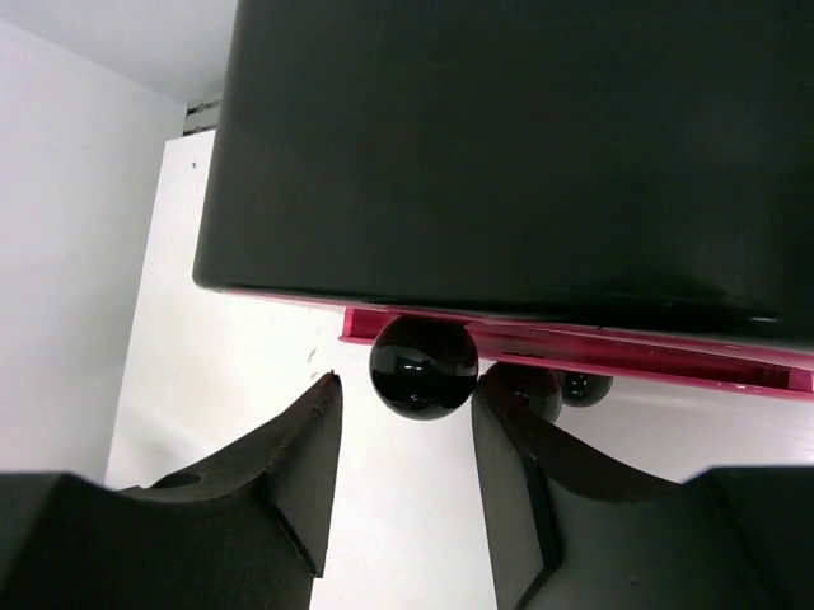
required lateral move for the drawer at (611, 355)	right
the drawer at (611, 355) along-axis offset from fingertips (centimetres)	1
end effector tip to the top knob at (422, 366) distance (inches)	1
